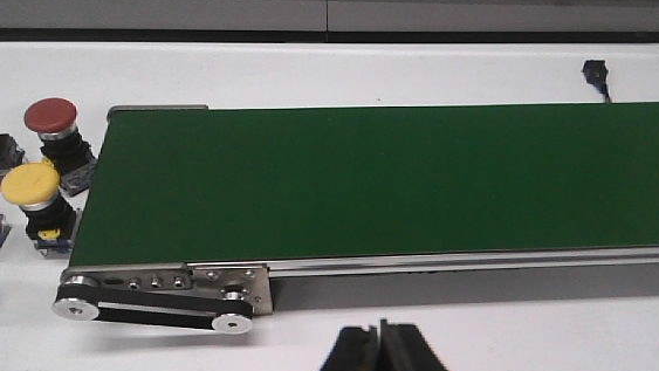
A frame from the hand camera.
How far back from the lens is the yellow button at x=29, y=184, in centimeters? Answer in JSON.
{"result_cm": 40.8}
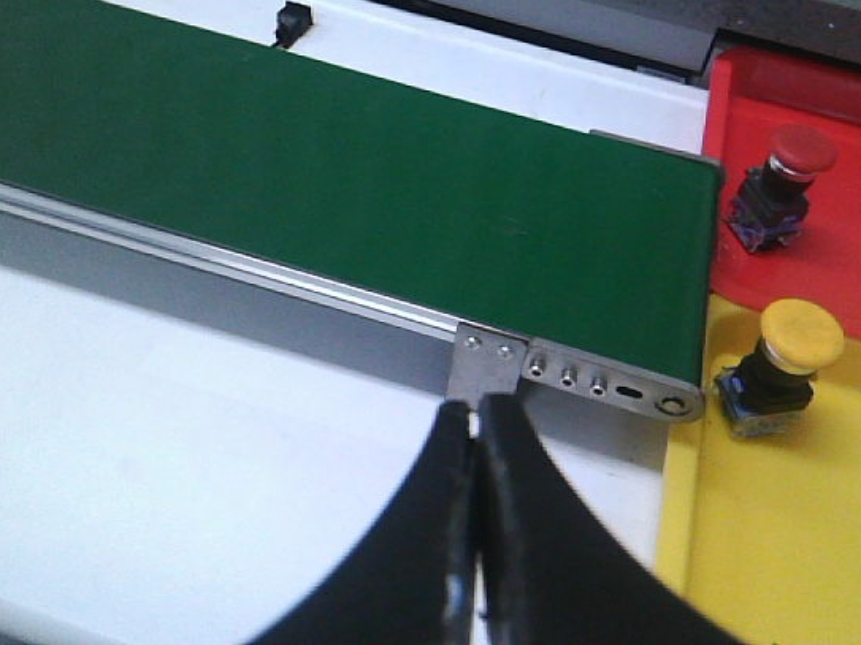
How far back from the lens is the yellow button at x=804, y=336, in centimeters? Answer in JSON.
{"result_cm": 35.3}
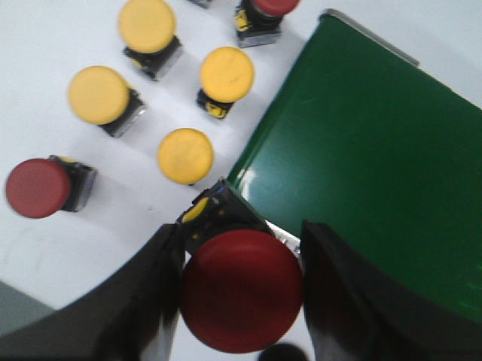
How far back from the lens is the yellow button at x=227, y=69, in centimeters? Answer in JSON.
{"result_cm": 25.3}
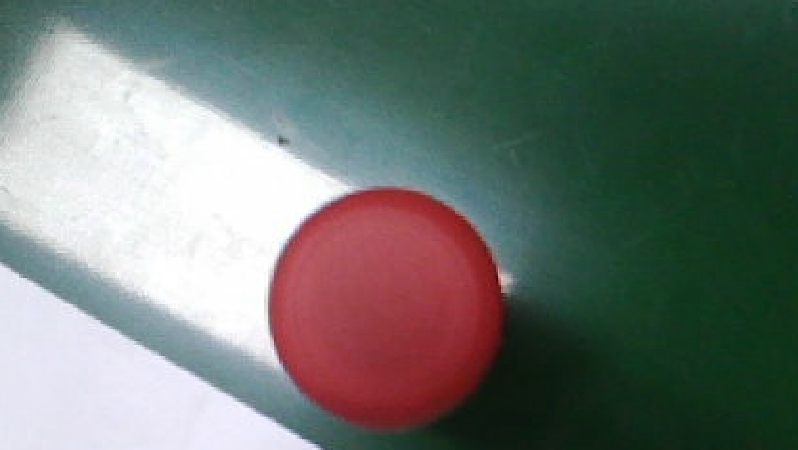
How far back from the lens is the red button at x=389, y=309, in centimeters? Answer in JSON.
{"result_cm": 13.9}
